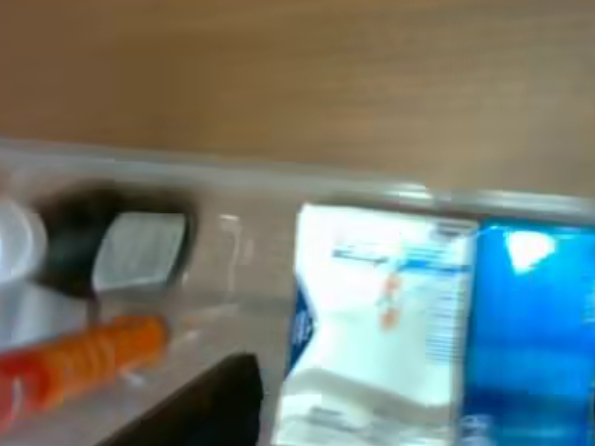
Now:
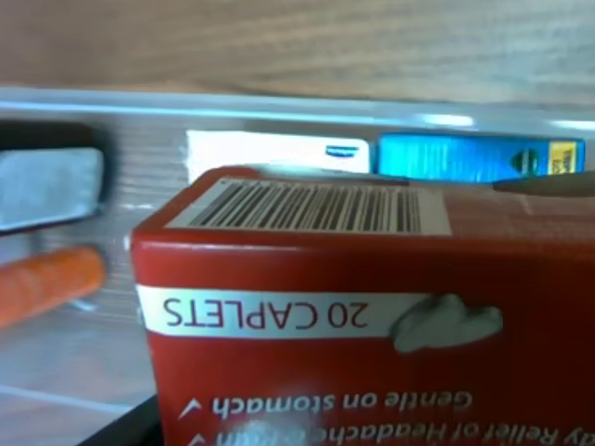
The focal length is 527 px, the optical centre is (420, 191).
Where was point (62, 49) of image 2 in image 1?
[153, 120]
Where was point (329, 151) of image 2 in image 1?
[439, 228]
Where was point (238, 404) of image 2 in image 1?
moved
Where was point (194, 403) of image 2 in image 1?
on the gripper
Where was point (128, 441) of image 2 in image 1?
on the gripper
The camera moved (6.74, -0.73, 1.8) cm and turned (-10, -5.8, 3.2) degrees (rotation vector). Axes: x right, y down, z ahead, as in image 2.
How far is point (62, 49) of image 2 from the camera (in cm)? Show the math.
In image 1: (153, 120)
Lens distortion: small
Without the rotation = (153, 120) rotated by (10, 5.8, -3.2) degrees = (203, 42)
Disparity in x = 203 - 62 = 141 px
Pixels from centre = 203 - 420 = -217 px
Depth = (focal length * move right - pixels from centre * move ahead) / disparity = (527 * 6.74 - (-217) * 1.8) / 141 = (3551.98 - (-390.6)) / 141 = 3942.58 / 141 = 28.0 cm
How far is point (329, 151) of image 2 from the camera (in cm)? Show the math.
In image 1: (439, 228)
Lens distortion: small
Without the rotation = (439, 228) rotated by (10, 5.8, -3.2) degrees = (493, 133)
Disparity in x = 493 - 329 = 164 px
Pixels from centre = 493 - 420 = 73 px
Depth = (focal length * move right - pixels from centre * move ahead) / disparity = (527 * 6.74 - 73 * 1.8) / 164 = (3551.98 - 131.4) / 164 = 3420.58 / 164 = 20.9 cm
